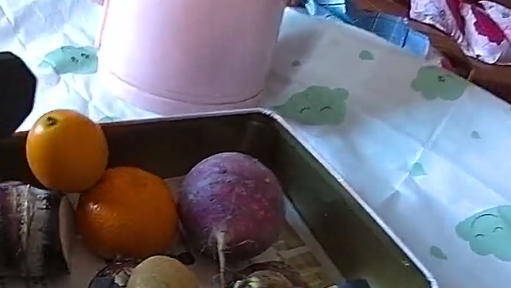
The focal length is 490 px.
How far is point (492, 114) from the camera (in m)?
0.361
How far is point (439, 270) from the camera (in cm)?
27.3
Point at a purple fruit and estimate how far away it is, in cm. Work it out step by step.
Position in the image: (227, 198)
Opposite edges: (211, 156), (251, 257)
Apparent size = √((251 − 211)² + (257 − 156)²) = 109 px
True size ≈ 4.9 cm
Depth = focal length × true size ÷ apparent size = 490 × 4.9 ÷ 109 = 22.0 cm
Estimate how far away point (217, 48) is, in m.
0.325
